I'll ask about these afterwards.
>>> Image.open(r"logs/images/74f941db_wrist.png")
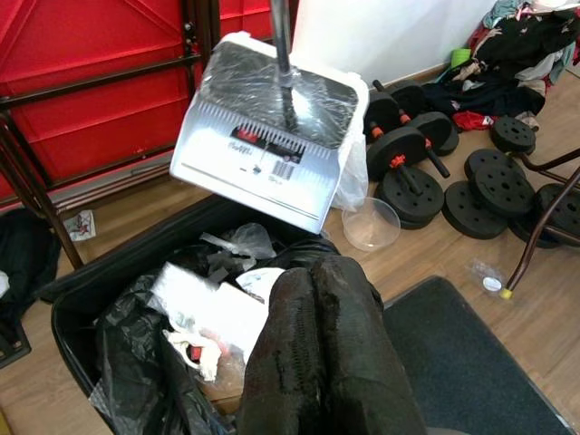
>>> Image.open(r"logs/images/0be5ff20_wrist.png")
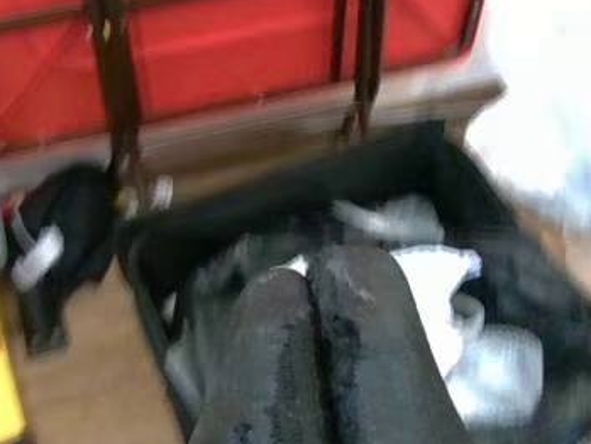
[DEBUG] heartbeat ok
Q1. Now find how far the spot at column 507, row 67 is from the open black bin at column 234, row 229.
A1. 58.7cm

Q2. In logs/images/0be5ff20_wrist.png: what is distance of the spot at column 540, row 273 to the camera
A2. 80.0cm

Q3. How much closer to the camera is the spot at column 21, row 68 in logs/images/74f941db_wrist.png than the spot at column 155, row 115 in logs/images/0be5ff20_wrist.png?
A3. 46.6cm

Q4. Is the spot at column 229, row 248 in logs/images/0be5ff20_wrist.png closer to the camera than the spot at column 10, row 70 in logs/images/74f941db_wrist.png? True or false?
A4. False

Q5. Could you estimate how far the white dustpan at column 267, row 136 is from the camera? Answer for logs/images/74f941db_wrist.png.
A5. 51.5cm

